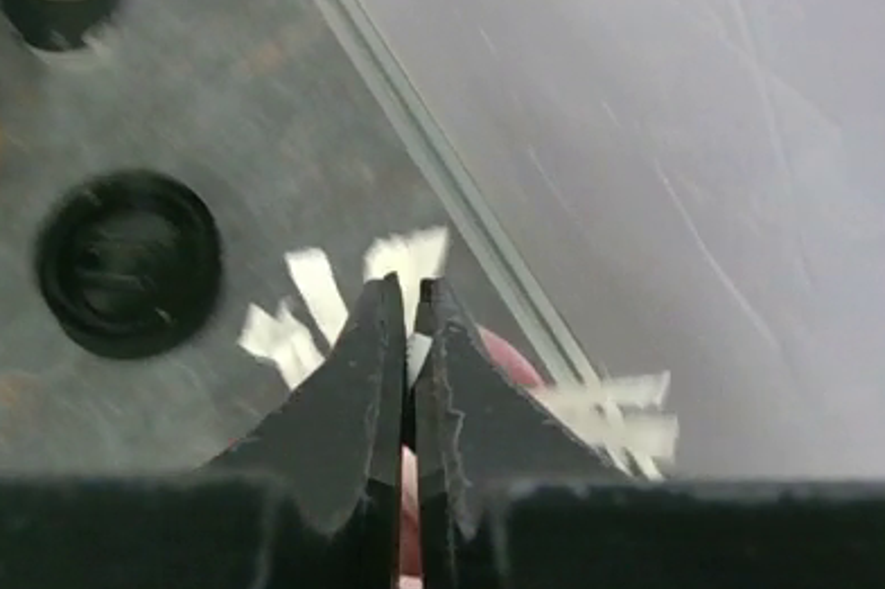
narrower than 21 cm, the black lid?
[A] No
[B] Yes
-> B
